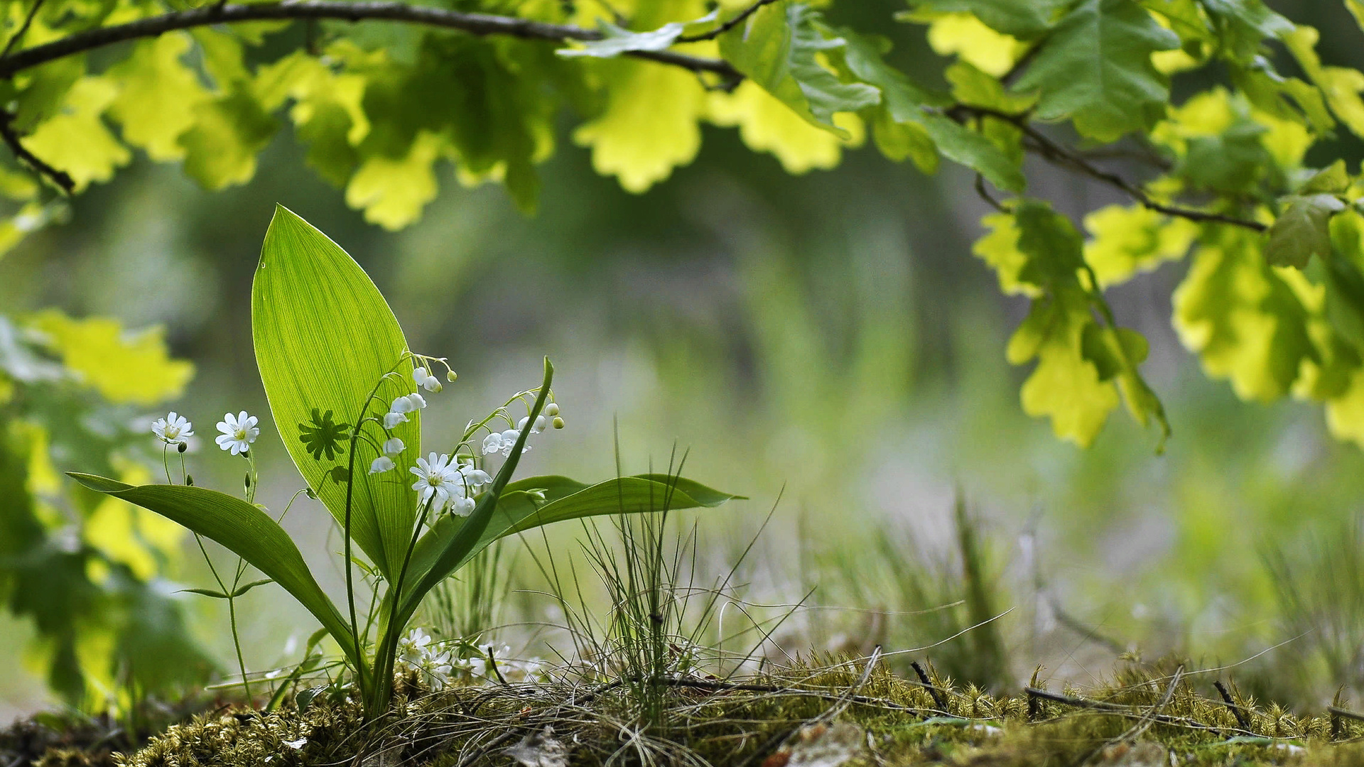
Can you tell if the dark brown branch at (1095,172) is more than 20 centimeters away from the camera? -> Yes
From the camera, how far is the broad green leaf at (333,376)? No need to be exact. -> 37 centimeters
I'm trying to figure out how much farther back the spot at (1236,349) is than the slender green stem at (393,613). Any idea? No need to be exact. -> 22 centimeters
